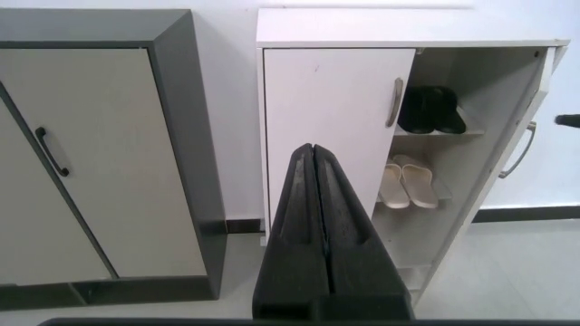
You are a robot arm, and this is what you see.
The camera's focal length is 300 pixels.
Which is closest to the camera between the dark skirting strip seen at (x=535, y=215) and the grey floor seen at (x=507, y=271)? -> grey floor
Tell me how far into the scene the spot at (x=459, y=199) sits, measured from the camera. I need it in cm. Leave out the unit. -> 73.2
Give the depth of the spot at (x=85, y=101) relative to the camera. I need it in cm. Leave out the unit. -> 49.2
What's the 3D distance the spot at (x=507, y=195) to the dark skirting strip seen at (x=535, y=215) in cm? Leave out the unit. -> 17.3
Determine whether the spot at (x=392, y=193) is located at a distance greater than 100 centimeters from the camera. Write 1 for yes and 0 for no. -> 0
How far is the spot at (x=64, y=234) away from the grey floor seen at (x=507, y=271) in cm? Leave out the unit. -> 132.1
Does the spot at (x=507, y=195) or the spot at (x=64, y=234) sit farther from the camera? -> spot at (x=507, y=195)
